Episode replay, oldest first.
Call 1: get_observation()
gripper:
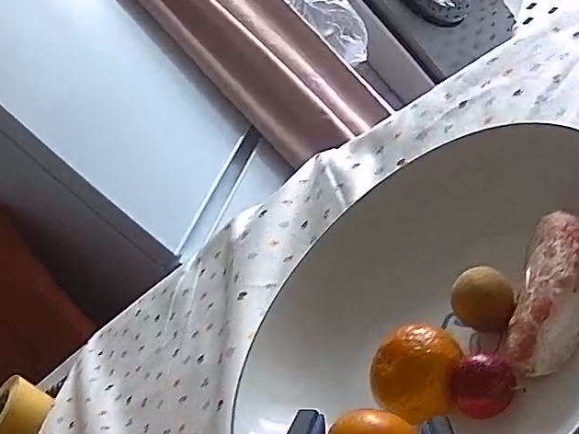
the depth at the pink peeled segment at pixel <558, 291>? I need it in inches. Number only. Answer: 9.6
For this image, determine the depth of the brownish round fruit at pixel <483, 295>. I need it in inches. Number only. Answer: 10.8
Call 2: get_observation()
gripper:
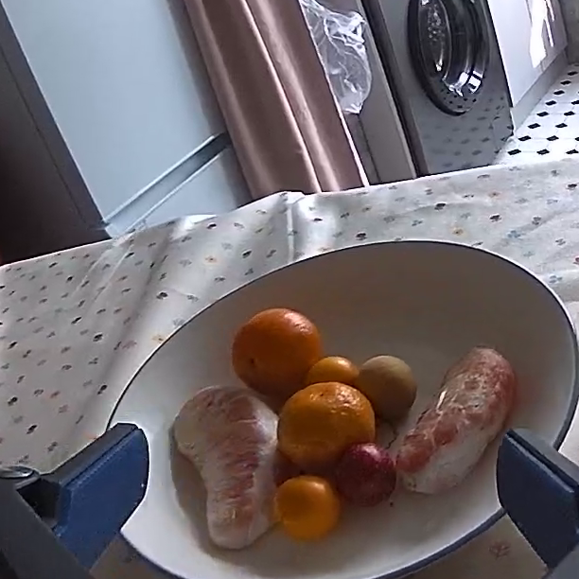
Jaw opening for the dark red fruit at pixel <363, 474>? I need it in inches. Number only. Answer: 0.9
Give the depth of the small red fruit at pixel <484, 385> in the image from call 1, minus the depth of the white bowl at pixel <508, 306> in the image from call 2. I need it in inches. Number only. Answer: -2.3
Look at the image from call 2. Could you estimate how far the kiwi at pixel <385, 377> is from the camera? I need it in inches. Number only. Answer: 11.6
